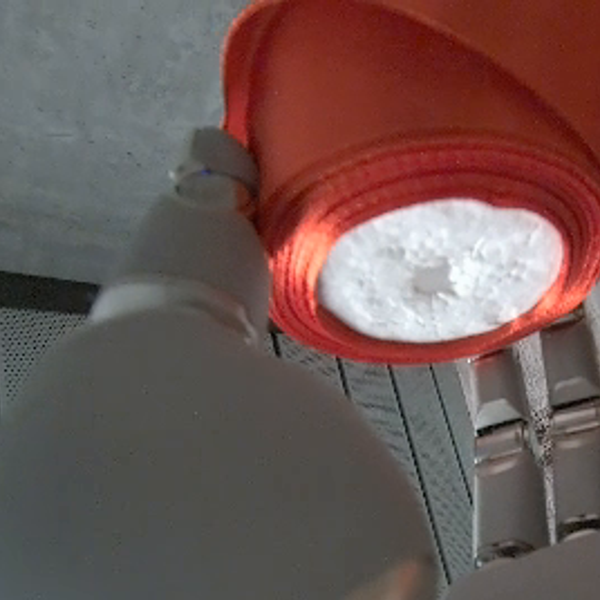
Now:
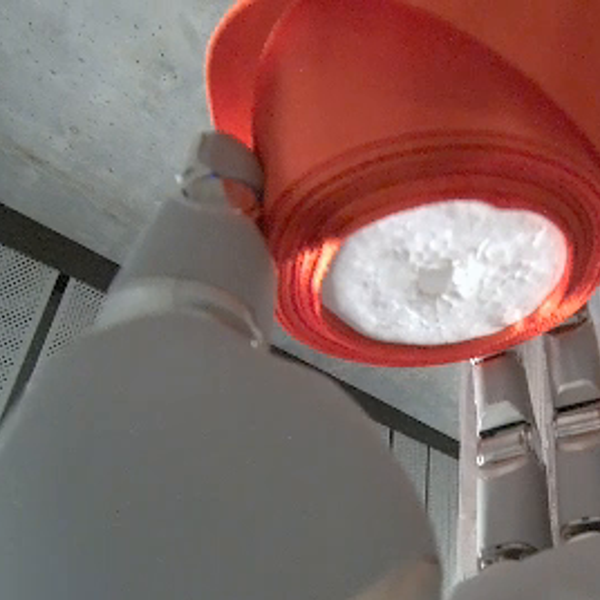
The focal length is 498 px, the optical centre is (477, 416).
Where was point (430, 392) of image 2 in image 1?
hidden
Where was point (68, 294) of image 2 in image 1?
out of view
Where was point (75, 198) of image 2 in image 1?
out of view
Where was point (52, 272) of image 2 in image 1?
out of view
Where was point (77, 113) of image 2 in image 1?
out of view
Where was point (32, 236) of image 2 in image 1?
out of view
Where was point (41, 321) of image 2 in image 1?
out of view
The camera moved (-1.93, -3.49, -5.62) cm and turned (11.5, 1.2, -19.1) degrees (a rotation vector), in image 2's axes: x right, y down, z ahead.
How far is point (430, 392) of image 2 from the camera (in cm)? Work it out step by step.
Match in image 1: hidden, so can't triangulate
Depth ≈ 172.8 cm
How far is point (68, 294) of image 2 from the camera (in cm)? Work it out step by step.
Match in image 1: out of view, so can't triangulate
Depth ≈ 107.3 cm
